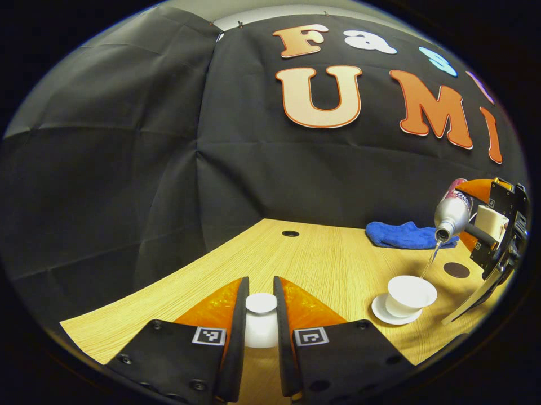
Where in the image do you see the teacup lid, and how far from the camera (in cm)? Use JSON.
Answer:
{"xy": [261, 304], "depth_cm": 9.9}

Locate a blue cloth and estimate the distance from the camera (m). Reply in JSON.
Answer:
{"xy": [406, 234], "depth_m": 0.468}

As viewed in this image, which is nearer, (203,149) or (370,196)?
(370,196)

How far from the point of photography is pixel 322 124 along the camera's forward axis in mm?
577

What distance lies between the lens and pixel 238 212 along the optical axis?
722 millimetres

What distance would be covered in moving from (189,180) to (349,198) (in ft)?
1.953

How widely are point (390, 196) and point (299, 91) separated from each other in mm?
553

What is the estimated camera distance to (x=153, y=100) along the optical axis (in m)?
0.392

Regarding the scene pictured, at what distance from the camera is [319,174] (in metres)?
0.632

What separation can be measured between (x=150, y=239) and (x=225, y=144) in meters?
0.476

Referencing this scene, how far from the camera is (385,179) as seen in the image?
1.793ft

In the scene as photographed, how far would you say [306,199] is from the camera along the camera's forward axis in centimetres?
67.5

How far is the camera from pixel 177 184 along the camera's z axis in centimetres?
56.3

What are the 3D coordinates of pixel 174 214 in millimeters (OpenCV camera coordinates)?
(-326, 46, 556)

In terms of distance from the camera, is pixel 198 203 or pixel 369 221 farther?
pixel 198 203

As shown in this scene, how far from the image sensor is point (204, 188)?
2.247 feet

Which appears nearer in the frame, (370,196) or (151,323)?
(151,323)

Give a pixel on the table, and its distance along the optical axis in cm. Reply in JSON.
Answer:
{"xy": [324, 264], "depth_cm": 37.3}

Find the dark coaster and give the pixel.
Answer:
[456,269]

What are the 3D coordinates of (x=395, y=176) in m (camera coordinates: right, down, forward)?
(0.449, -0.108, 0.526)

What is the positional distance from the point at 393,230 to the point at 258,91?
778mm
